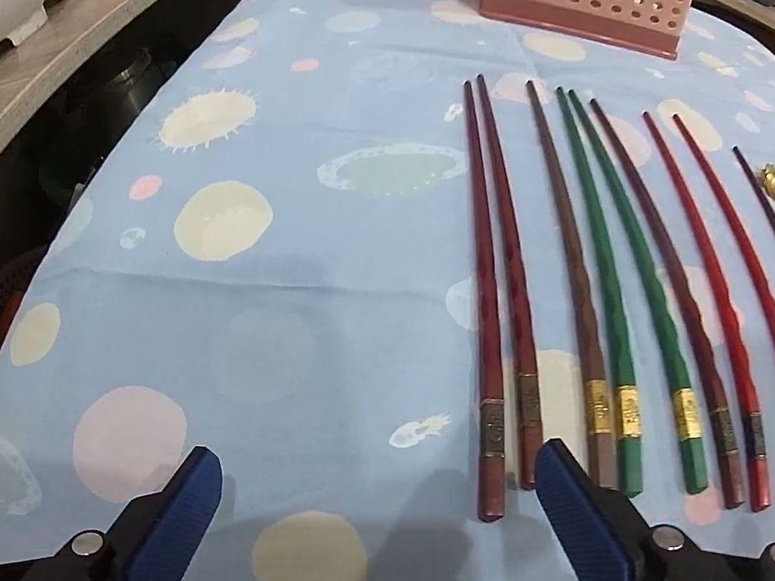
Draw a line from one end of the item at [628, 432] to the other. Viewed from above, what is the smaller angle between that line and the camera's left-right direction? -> Approx. 90 degrees
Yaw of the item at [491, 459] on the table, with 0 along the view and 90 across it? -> Approx. 4 degrees
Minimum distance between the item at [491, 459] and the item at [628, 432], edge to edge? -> Approx. 4 cm
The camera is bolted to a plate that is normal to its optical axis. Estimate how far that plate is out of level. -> Approx. 34 degrees
